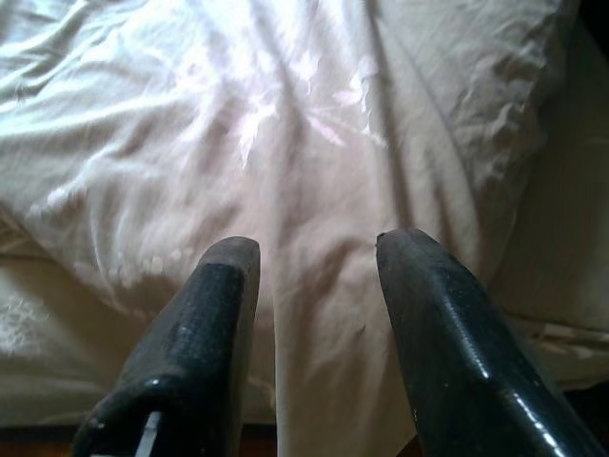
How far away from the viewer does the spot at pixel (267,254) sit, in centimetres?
16.6 cm

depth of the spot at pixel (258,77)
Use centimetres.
20.1 cm

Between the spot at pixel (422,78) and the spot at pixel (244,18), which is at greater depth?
the spot at pixel (244,18)

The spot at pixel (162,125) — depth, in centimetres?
19.7 cm

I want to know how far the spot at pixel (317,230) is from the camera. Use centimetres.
16.7 cm

